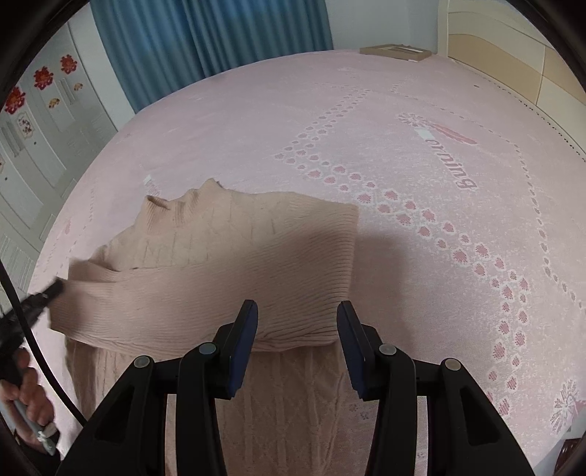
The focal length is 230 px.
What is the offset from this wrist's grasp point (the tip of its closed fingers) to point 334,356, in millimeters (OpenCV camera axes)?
(28, 44, 27)

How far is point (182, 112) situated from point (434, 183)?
31.13 inches

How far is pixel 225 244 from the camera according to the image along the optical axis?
0.230 m

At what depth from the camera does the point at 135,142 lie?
0.571m

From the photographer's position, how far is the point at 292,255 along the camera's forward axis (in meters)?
0.199

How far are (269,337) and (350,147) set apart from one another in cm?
27.8

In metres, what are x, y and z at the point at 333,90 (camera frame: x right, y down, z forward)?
(0.092, -0.405, 0.464)

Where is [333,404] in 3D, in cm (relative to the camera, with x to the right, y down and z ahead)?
(2.7, 11.4, 13.8)

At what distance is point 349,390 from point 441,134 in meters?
0.413

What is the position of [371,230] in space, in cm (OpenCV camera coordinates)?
(7.5, -1.9, 21.8)

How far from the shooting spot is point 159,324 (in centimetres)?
19.0

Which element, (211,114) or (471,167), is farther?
(211,114)

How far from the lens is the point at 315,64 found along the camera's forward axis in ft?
2.259

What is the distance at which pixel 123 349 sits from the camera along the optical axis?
0.579ft

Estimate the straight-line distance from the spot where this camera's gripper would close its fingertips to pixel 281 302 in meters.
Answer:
0.051

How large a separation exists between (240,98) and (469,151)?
1.939 ft

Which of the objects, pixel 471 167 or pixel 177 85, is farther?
pixel 177 85

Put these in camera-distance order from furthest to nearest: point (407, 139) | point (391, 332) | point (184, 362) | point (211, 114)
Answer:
1. point (211, 114)
2. point (407, 139)
3. point (391, 332)
4. point (184, 362)

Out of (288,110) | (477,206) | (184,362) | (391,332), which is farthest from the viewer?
(288,110)

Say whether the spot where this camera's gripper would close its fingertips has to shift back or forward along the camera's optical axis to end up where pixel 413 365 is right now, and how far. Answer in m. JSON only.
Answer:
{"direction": "back", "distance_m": 0.064}

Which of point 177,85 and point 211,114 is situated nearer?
point 211,114

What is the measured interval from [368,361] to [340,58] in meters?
1.165

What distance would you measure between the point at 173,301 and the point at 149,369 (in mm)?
158

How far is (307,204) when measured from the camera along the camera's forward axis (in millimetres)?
240

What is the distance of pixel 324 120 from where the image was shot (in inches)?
14.34

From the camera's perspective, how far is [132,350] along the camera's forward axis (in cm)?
17.6

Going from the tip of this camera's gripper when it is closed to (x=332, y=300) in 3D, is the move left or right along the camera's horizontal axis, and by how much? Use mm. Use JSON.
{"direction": "right", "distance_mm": 25}
